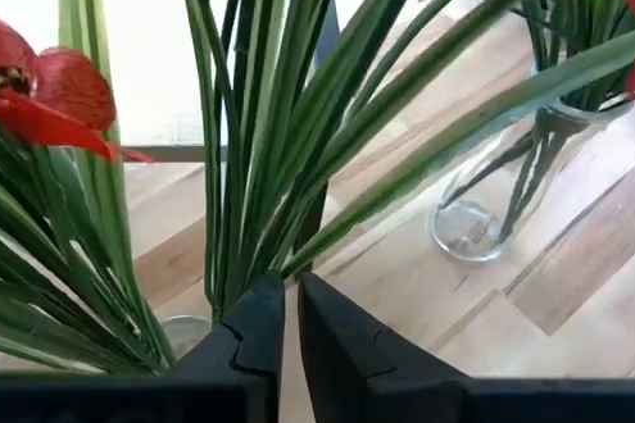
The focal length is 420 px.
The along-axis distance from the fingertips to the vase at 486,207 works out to 0.218 meters.
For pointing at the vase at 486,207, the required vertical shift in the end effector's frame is down.
